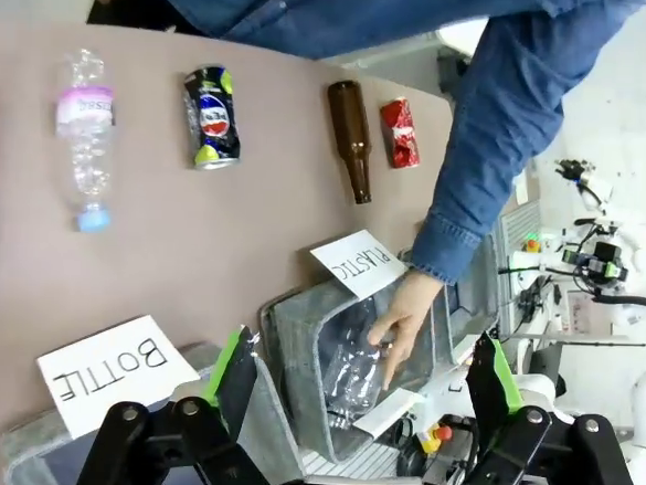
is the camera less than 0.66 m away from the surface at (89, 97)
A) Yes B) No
A
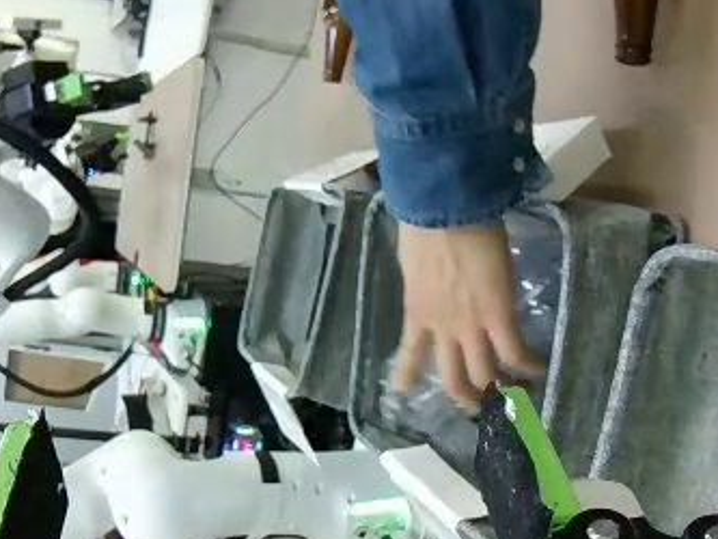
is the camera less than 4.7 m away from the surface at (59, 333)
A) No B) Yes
B
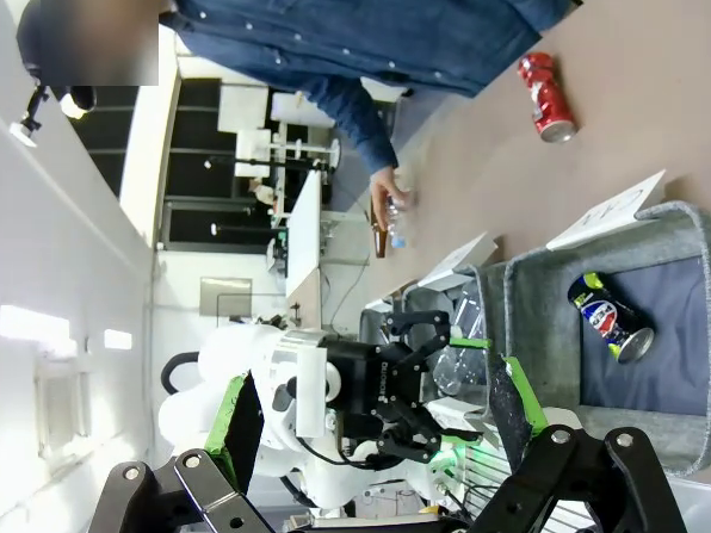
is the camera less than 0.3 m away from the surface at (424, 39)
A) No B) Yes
A
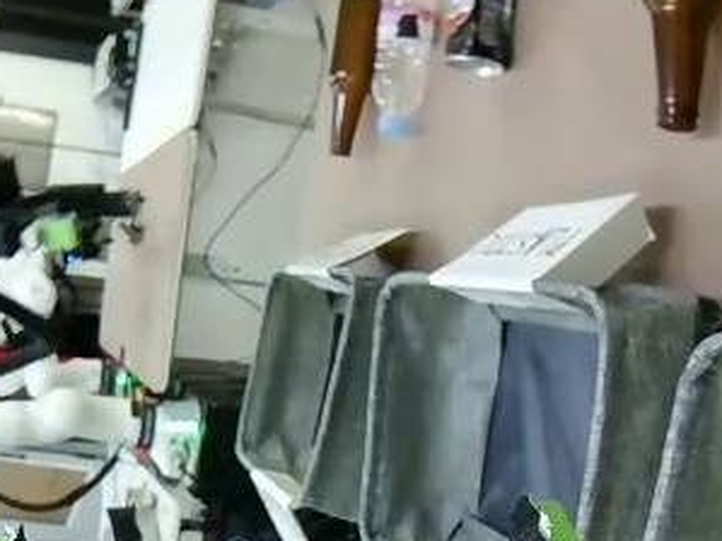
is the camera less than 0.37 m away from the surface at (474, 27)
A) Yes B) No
B
